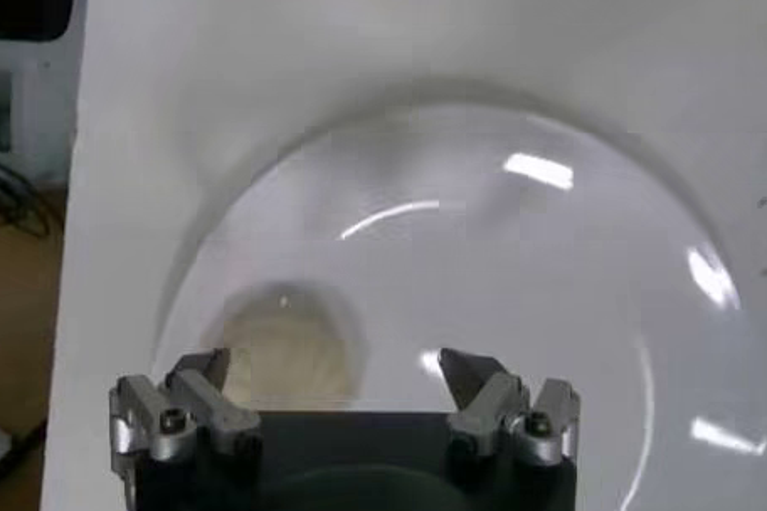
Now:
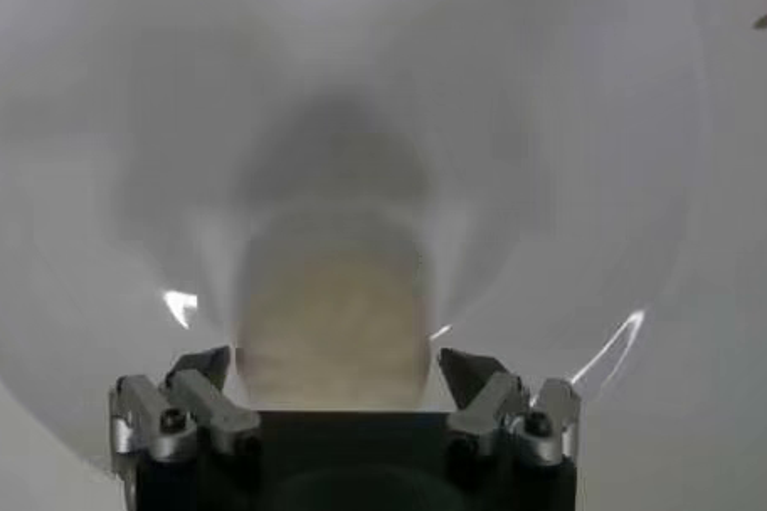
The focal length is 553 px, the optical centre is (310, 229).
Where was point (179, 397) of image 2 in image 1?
on the gripper
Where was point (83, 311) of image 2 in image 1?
hidden
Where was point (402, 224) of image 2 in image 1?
hidden
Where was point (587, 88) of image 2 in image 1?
[668, 381]
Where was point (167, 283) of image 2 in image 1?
hidden
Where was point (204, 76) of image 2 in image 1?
[369, 332]
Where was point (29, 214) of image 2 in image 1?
hidden
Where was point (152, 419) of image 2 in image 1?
on the gripper
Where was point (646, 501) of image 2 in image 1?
out of view
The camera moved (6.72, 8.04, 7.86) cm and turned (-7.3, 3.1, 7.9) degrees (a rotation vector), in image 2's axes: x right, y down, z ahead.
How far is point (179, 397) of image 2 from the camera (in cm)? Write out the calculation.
In image 1: it moves with the camera, so can't triangulate
Depth by eye ≈ 17.1 cm
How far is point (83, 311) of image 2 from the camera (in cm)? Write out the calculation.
In image 1: hidden, so can't triangulate
Depth by eye ≈ 23.9 cm
